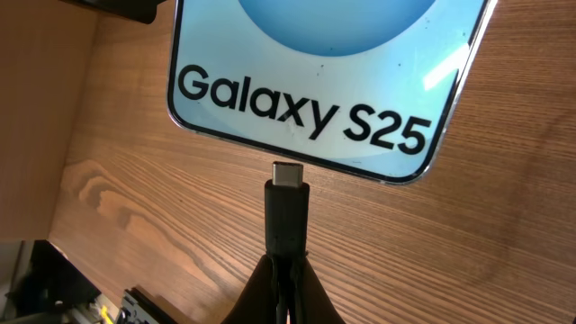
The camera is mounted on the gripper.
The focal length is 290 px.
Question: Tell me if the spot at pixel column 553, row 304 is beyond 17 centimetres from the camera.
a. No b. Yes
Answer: b

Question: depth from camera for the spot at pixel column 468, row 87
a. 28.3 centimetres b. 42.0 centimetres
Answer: a

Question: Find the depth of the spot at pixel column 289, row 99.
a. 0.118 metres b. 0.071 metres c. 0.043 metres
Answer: b

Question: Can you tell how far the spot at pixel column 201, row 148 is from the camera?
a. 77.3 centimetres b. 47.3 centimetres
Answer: b

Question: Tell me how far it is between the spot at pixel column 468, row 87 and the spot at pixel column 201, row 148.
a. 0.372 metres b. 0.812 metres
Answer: a

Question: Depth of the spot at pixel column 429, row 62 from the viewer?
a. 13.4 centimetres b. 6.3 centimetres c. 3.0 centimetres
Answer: b

